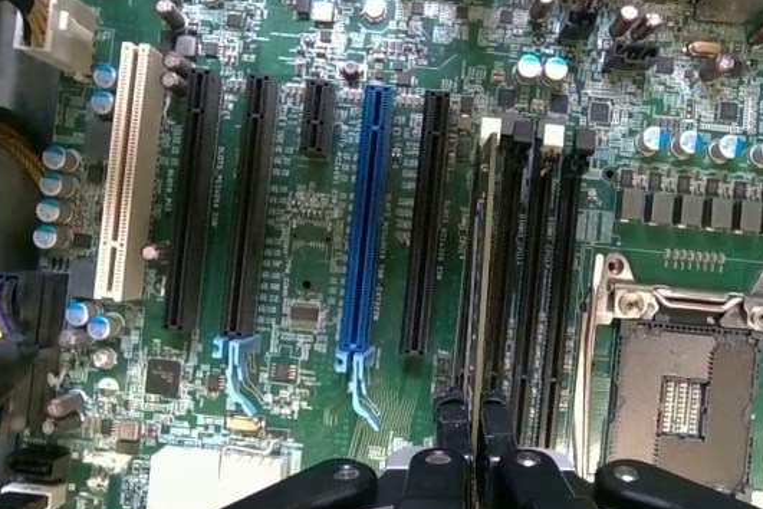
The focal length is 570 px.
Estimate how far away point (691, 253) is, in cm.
19.8
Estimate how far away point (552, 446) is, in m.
0.193
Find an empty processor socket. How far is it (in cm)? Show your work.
Location: (686, 400)
Opposite edges: (612, 399), (745, 411)
Apparent span = sqrt((745 - 612)^2 + (411 - 399)^2) = 134 px
Real span ≈ 4.7 cm
Depth = focal length * real span / apparent span = 570 * 4.7 / 134 = 20.0 cm
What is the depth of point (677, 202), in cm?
19.4
